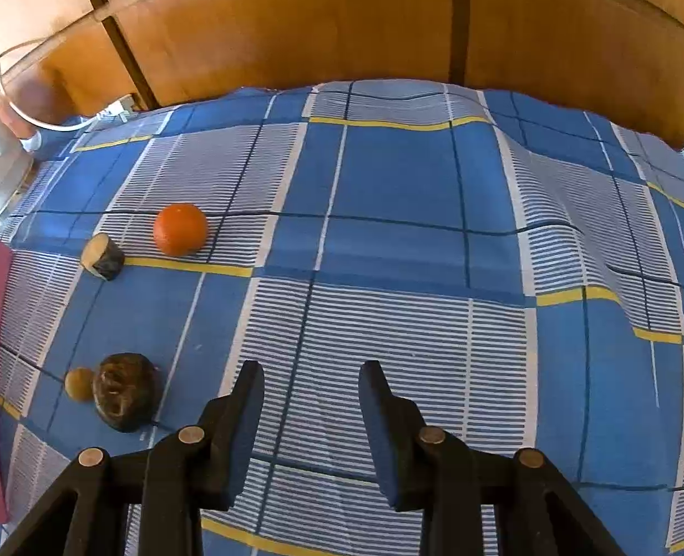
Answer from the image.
Input: Where along the depth axis is point (346, 162), counting from the camera? No need to be exact.
Output: 0.25 m.
Input: How far into the scene is point (399, 4), counting from the camera? No need to be exact.
Output: 0.24 m.
Input: How far is it from point (257, 58) over to point (481, 170)? No need to be exact.
Output: 0.26 m.
Input: Work out whether point (481, 170) or point (257, 58) is the more distant one.
Output: Point (257, 58).
Input: Can you tell how far point (264, 489) is from the camera? No need to be exact.
Output: 0.15 m.
Input: Compute the depth of point (432, 102) in camera coordinates. No need to be exact.
Output: 0.28 m.
